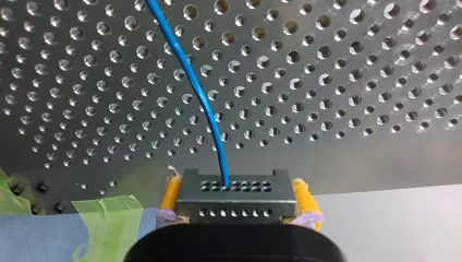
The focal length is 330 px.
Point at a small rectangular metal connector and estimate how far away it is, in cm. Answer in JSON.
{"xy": [257, 201], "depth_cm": 12.1}
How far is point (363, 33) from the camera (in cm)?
20.6
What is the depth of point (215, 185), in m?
0.131
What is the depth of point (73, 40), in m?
0.224
